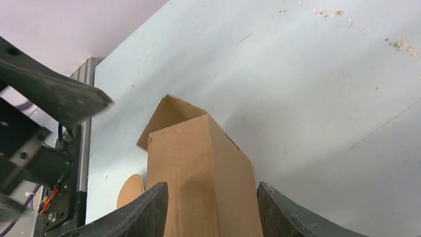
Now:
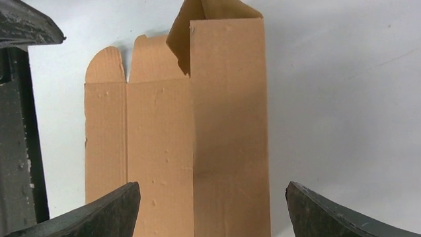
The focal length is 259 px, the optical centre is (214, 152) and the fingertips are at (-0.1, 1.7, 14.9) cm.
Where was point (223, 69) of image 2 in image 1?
[172, 165]
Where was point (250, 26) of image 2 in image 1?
[196, 123]
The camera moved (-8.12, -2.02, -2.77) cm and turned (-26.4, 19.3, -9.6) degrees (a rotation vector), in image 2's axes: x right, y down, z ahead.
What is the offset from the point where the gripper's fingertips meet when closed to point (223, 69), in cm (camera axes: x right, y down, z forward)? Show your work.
Same point in image 1: (172, 165)
Lens distortion: small
With the camera's turn undone = (172, 165) rotated by (26.4, -19.3, 9.6) degrees = (72, 13)
Disparity in x = 72 - 223 = -151 px
Pixels from centre = 72 - 214 = -142 px
Depth = (focal length * move right - pixels from centre * move ahead) / disparity = (259 * (-8.12) - (-142) * (-2.77)) / (-151) = (-2103.08 - 393.34) / (-151) = -2496.42 / (-151) = 16.5 cm
Right of the camera = (x - centre x) * depth / focal length = (223 - 214) * 16.5 / 259 = 0.6 cm
Down from the camera = (y - centre y) * depth / focal length = (69 - 152) * 16.5 / 259 = -5.3 cm
From the fingertips = (right, down, depth) - fingertips = (0.6, -5.3, 16.5) - (-0.1, 1.7, 14.9) = (0.7, -7.0, 1.6) cm
Would the fingertips close on that exact spot? no
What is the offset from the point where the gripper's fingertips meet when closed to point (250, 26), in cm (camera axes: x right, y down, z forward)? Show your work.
Same point in image 1: (196, 123)
Lens distortion: small
With the camera's turn undone = (196, 123) rotated by (26.4, -19.3, 9.6) degrees = (107, -38)
Disparity in x = 107 - 250 = -143 px
Pixels from centre = 107 - 214 = -107 px
Depth = (focal length * move right - pixels from centre * move ahead) / disparity = (259 * (-8.12) - (-107) * (-2.77)) / (-143) = (-2103.08 - 296.39) / (-143) = -2399.47 / (-143) = 16.8 cm
Right of the camera = (x - centre x) * depth / focal length = (250 - 214) * 16.8 / 259 = 2.3 cm
Down from the camera = (y - centre y) * depth / focal length = (26 - 152) * 16.8 / 259 = -8.2 cm
From the fingertips = (right, down, depth) - fingertips = (2.3, -8.2, 16.8) - (-0.1, 1.7, 14.9) = (2.4, -9.9, 1.9) cm
Would the fingertips close on that exact spot? no
